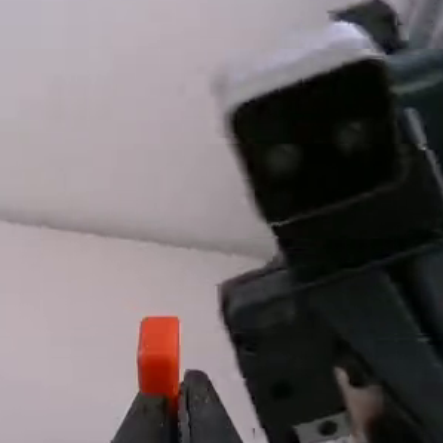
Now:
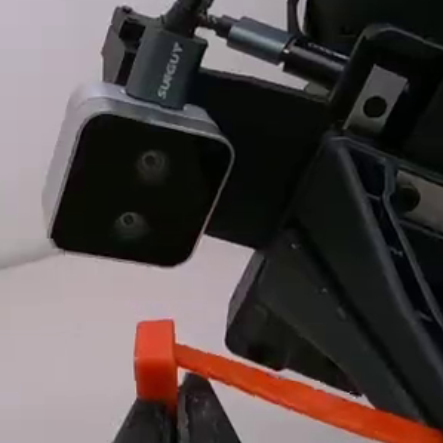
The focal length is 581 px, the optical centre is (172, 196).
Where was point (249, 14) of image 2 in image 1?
[236, 69]
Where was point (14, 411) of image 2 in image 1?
out of view
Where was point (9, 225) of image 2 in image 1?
out of view
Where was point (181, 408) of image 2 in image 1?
on the gripper
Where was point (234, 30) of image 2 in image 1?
moved
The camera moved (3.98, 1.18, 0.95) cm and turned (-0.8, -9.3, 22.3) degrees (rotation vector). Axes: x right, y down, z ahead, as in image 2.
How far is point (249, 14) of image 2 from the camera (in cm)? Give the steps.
Same point in image 1: (236, 69)
Lens distortion: small
With the camera's turn undone = (236, 69) rotated by (0.8, 9.3, -22.3) degrees = (275, 24)
Disparity in x = 275 - 249 = 26 px
Pixels from centre = 275 - 172 = 103 px
Depth = (focal length * move right - pixels from centre * move ahead) / disparity = (581 * 3.98 - 103 * 0.95) / 26 = (2312.38 - 97.85) / 26 = 2214.53 / 26 = 85.2 cm
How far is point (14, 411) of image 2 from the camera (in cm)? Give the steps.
Same point in image 1: out of view, so can't triangulate
Estimated depth: about 67.1 cm
